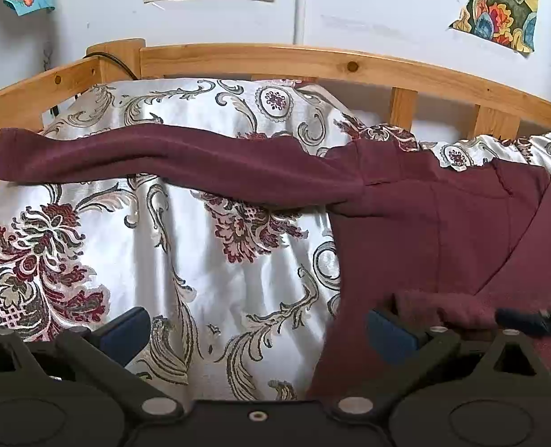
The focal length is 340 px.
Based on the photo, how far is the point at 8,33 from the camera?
20.00 inches

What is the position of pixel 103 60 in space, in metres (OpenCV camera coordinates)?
(-0.305, -0.297, 0.495)

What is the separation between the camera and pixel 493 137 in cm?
57.7

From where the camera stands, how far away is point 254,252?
0.353m

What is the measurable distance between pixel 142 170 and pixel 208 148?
76 millimetres

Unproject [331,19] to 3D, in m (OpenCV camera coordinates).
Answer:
(0.110, -0.383, 0.541)

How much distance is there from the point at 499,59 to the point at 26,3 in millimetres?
916

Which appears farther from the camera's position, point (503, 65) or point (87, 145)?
point (503, 65)

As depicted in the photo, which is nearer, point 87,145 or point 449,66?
point 87,145

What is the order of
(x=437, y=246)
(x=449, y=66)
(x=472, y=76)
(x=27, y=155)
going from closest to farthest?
(x=27, y=155) → (x=437, y=246) → (x=472, y=76) → (x=449, y=66)

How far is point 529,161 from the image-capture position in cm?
48.1

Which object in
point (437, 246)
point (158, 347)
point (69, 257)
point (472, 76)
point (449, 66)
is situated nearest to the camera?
point (158, 347)

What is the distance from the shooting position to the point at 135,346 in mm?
119

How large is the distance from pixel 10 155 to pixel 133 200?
0.138 meters

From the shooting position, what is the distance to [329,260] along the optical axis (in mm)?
372

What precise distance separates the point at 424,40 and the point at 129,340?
0.693m

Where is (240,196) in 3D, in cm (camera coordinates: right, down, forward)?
(-3.7, -2.9, 35.7)

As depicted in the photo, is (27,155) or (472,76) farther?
(472,76)

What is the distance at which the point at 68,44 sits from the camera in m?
0.549

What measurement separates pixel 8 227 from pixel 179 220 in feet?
0.542

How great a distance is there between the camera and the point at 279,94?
0.498 meters

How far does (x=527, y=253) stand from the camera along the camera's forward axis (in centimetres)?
36.6

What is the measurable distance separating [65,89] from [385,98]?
55.4cm
